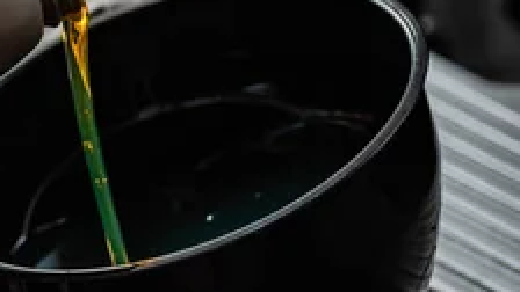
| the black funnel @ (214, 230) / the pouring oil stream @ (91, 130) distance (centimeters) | 3.9 |
